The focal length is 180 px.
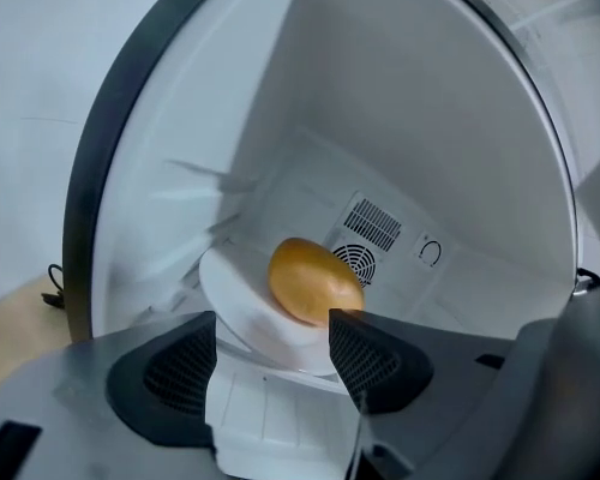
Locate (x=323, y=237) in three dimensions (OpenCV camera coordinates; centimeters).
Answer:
(3.1, -0.4, 24.2)

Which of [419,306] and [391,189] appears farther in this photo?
[419,306]

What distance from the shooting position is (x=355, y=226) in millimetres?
243

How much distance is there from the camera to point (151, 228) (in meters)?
0.054

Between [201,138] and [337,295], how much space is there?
0.112 metres

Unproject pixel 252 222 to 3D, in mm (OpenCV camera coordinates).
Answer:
(-62, -23, 230)

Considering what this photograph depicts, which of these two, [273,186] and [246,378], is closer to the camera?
[273,186]

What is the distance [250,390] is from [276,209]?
289mm

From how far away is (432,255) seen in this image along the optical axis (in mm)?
271

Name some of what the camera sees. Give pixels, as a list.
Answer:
- white plate (246, 307)

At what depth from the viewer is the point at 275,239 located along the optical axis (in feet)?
0.780

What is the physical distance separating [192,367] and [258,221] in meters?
0.187

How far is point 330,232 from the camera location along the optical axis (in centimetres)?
24.1

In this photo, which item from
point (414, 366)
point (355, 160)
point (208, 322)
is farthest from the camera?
point (355, 160)

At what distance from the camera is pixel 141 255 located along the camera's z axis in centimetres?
5.6

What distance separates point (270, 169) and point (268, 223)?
0.070 m

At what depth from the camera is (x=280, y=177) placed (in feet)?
0.714

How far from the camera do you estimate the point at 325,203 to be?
0.231 meters
